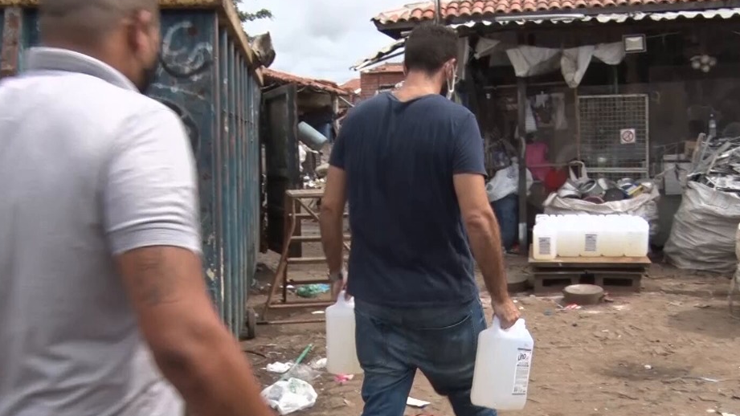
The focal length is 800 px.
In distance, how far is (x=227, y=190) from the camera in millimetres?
5201

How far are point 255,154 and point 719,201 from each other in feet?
16.8

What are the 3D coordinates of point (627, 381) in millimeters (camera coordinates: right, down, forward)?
(1709, 1151, 5295)

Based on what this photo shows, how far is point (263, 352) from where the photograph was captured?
6129mm

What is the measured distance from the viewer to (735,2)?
1040cm

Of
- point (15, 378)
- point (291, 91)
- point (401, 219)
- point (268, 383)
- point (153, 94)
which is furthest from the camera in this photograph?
point (291, 91)

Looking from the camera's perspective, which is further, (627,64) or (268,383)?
(627,64)

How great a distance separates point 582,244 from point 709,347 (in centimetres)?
224

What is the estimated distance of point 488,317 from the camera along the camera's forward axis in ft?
22.9

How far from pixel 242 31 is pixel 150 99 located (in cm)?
455

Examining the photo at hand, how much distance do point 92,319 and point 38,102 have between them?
0.35 meters

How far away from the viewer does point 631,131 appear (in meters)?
10.3

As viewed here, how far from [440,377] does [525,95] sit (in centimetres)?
800

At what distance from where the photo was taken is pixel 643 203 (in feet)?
31.2

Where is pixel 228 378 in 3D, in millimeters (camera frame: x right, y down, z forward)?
(-210, 254, 1192)

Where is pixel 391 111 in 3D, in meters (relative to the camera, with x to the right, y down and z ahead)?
(0.08, -0.35, 2.92)

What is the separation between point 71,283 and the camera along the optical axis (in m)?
1.22

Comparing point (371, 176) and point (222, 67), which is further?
point (222, 67)

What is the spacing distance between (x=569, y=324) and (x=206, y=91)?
13.1 feet

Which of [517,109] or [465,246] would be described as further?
[517,109]

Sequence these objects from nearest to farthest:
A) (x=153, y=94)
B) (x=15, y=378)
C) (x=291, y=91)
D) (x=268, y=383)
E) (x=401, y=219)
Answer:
1. (x=15, y=378)
2. (x=401, y=219)
3. (x=153, y=94)
4. (x=268, y=383)
5. (x=291, y=91)

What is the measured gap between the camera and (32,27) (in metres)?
3.89

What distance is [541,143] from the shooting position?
34.8 feet
